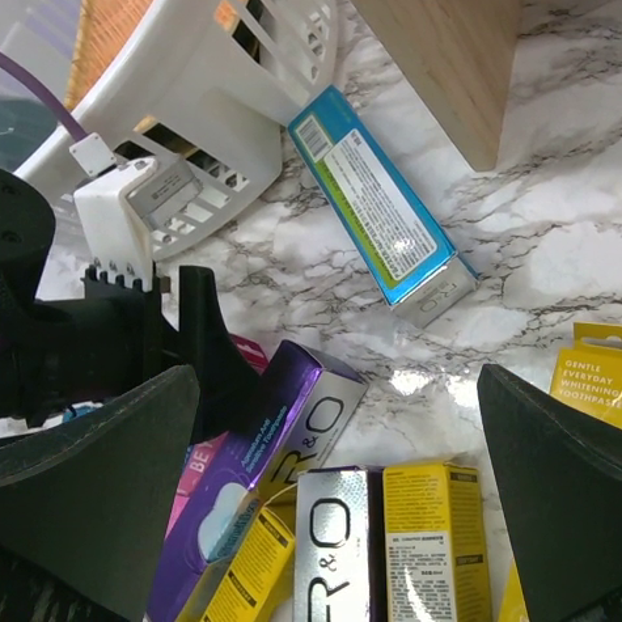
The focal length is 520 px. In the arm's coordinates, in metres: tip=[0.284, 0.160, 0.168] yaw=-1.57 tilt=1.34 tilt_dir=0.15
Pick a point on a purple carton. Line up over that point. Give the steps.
Purple carton: pixel (301, 406)
Where the gripper would land: (507, 447)
Gap right in the image ~ -0.100 m
Gap up in the image ~ 0.027 m
Image right, in the arm's axes = (cos(yaw), sin(yaw)) = (cos(-1.57), sin(-1.57)) = (0.001, -1.000)
Image up, in the arm's axes = (-sin(yaw), cos(yaw)) = (1.000, 0.001)
Move = gap right * image right + gap up * image up = -0.100 * (0.001, -1.000) + 0.027 * (1.000, 0.001) = (0.027, 0.100) m
New position = tip + move = (0.284, 0.160) + (0.027, 0.100) = (0.311, 0.260) m
Length of the move = sqrt(0.027**2 + 0.100**2) = 0.104 m
Lined up before the move (within 0.02 m)? 0.104 >= 0.02, so no
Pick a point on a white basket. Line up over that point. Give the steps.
White basket: pixel (182, 72)
Where the gripper would land: (507, 447)
Gap right in the image ~ -0.127 m
Gap up in the image ~ 0.219 m
Image right, in the arm's axes = (cos(yaw), sin(yaw)) = (cos(-1.57), sin(-1.57)) = (0.001, -1.000)
Image up, in the arm's axes = (-sin(yaw), cos(yaw)) = (1.000, 0.001)
Move = gap right * image right + gap up * image up = -0.127 * (0.001, -1.000) + 0.219 * (1.000, 0.001) = (0.219, 0.127) m
New position = tip + move = (0.284, 0.160) + (0.219, 0.127) = (0.503, 0.287) m
Length of the move = sqrt(0.219**2 + 0.127**2) = 0.253 m
Lined up before the move (within 0.02 m)? 0.253 >= 0.02, so no
